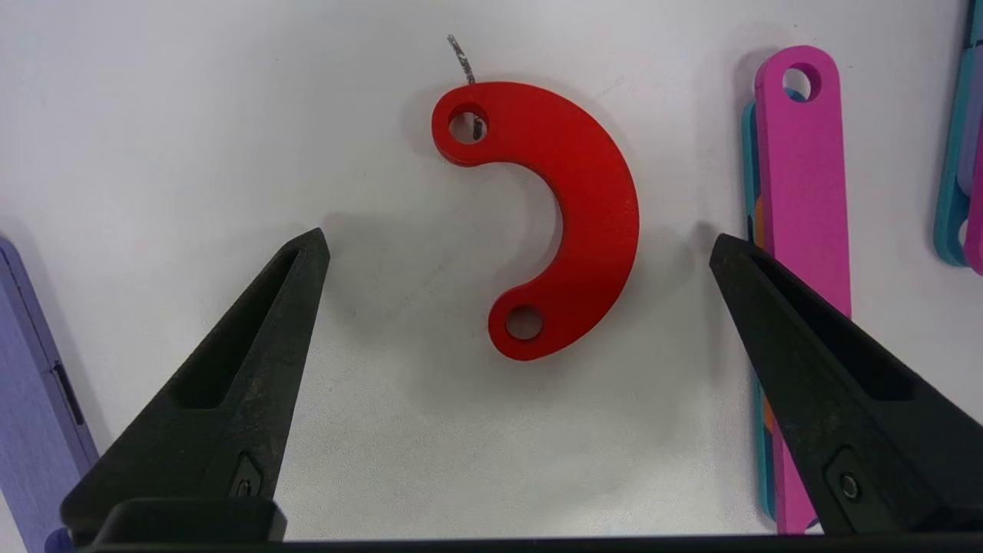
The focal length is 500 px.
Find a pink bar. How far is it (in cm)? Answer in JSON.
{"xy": [800, 125], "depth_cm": 12.0}
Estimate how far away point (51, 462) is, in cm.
12.2
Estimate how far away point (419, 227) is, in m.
0.125
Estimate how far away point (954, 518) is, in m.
0.061
